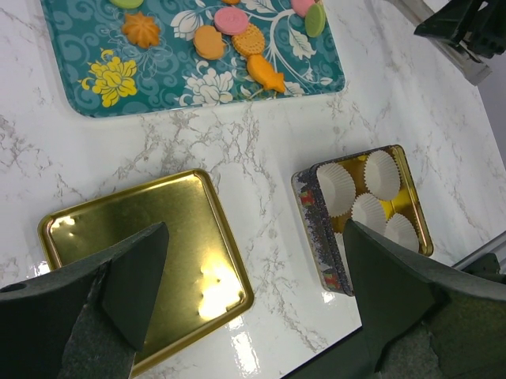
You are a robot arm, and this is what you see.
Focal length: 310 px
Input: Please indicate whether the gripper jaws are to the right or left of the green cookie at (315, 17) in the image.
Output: Left
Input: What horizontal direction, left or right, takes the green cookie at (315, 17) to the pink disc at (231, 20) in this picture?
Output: Left
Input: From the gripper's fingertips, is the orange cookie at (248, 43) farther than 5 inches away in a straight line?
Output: Yes
